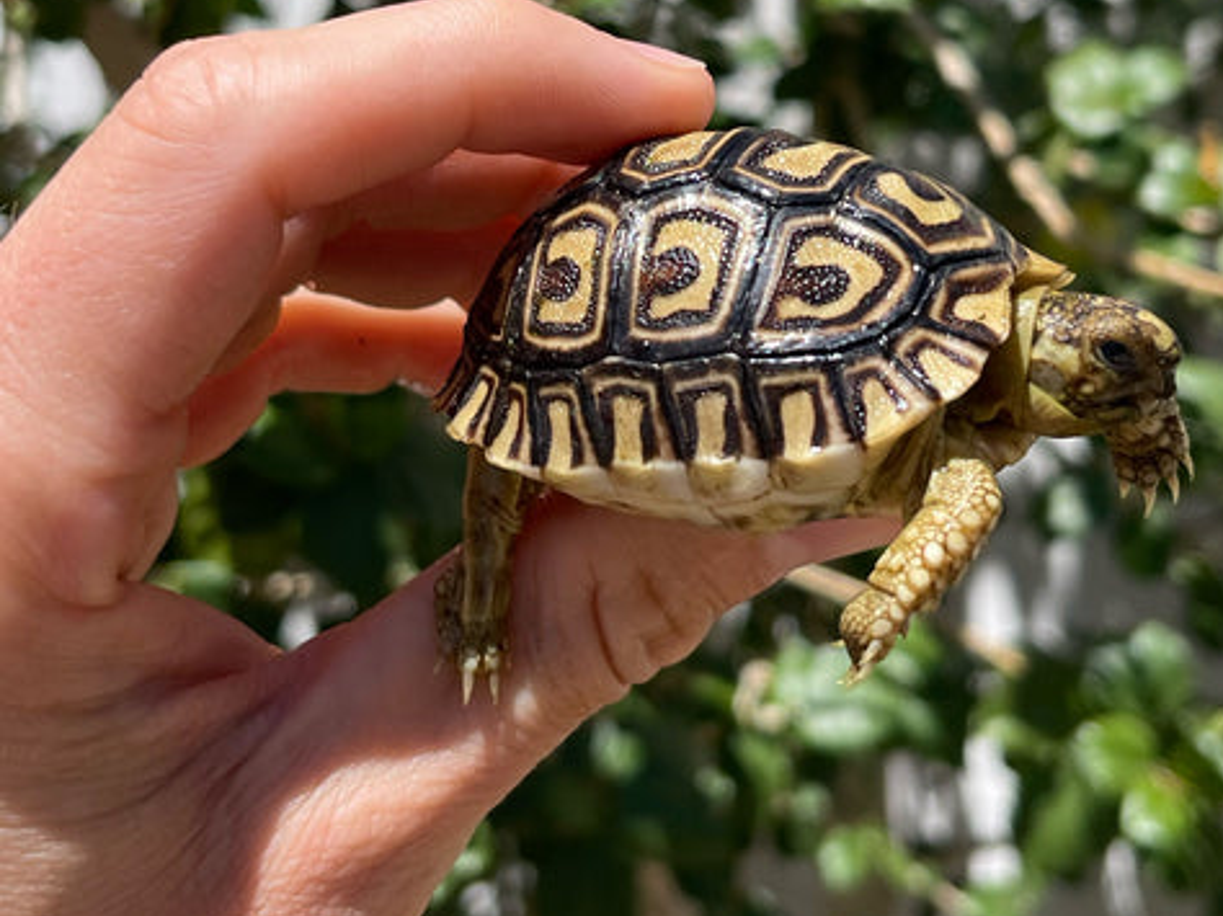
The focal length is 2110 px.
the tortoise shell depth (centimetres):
18.6
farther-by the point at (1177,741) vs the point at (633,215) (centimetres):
7.4
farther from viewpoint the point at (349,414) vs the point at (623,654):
point at (349,414)
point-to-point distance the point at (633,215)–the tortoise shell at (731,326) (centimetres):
1.5
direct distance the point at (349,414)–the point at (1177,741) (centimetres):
11.1
